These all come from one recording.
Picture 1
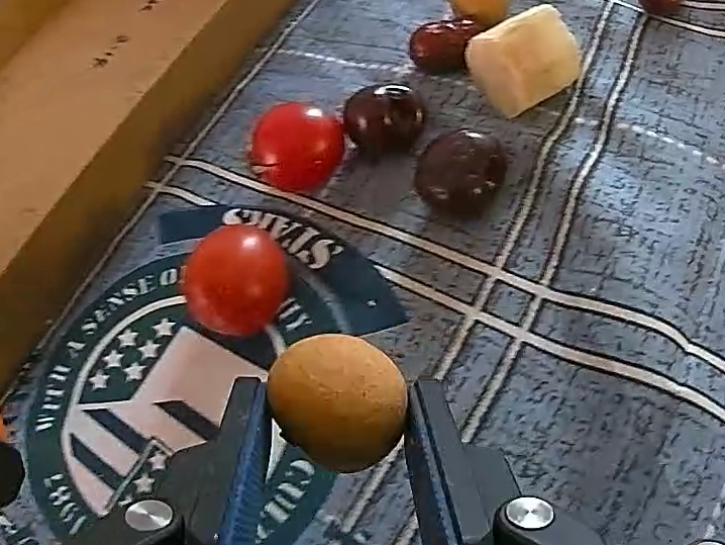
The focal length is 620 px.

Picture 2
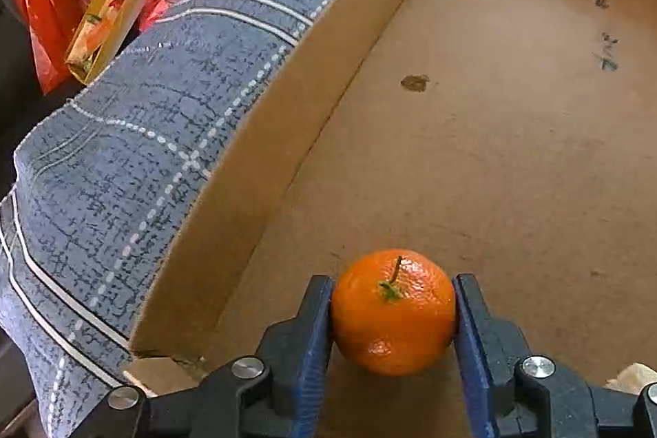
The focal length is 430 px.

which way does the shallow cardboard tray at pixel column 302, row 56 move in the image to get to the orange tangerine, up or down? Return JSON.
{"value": "down"}
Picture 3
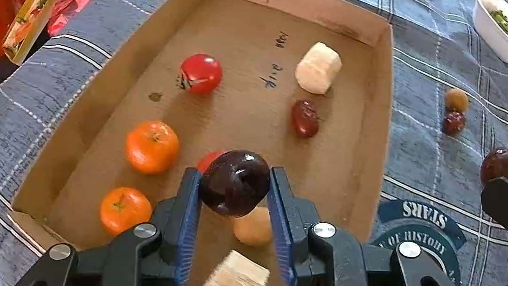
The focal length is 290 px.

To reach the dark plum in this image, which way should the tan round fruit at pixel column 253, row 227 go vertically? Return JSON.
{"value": "up"}
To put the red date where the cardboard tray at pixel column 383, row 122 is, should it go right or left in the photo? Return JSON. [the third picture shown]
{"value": "right"}
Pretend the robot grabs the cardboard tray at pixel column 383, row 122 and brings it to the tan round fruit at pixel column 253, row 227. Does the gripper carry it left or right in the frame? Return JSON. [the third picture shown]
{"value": "left"}
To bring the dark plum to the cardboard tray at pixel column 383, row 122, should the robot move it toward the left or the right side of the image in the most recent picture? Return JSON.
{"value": "right"}
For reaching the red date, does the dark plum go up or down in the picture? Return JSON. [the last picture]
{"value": "up"}
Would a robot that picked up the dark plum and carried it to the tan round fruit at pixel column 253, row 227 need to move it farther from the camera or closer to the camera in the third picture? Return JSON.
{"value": "farther"}
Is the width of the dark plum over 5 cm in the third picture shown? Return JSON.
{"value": false}
